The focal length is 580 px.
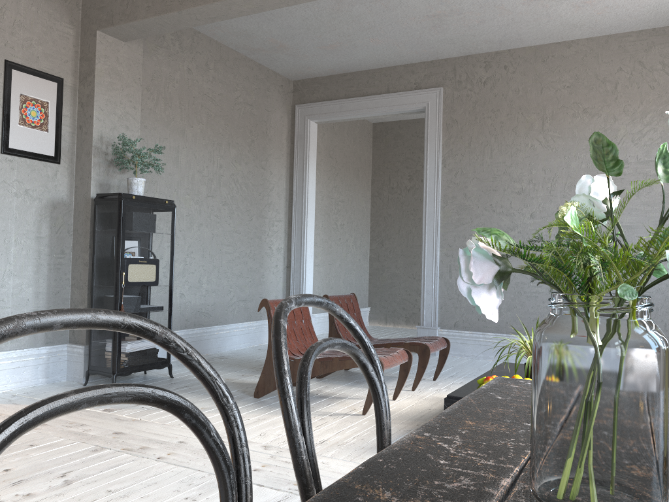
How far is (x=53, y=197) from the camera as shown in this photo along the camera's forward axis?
4.48m

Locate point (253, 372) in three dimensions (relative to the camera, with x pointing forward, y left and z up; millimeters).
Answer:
(5078, 933, -1069)

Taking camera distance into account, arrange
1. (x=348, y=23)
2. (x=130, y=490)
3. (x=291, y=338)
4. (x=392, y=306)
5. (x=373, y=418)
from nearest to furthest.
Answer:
(x=130, y=490), (x=373, y=418), (x=291, y=338), (x=348, y=23), (x=392, y=306)

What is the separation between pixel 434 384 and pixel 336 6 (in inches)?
136

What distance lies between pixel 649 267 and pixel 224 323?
5.99 meters

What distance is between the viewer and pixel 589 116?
5.75m

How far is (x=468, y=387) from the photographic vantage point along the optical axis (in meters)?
3.29

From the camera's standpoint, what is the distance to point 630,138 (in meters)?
5.58

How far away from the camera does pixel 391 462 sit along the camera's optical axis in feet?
2.37

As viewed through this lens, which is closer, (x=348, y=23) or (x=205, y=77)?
(x=348, y=23)

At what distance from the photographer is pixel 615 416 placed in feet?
1.77

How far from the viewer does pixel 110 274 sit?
14.2 feet

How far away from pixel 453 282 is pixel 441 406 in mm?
2450

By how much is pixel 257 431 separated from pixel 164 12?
3.06 m

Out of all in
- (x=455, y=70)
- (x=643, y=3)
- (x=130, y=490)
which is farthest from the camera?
(x=455, y=70)

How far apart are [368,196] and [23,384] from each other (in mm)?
6057

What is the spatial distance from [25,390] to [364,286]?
571cm

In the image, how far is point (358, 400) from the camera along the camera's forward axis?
416cm

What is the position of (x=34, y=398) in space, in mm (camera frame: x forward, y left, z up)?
(3981, 2233, -1014)

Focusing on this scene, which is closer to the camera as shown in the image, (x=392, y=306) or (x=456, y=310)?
(x=456, y=310)

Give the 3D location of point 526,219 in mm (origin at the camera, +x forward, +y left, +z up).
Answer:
(6001, -1730, 322)

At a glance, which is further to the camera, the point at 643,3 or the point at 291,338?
the point at 643,3

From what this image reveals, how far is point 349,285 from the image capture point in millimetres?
8850
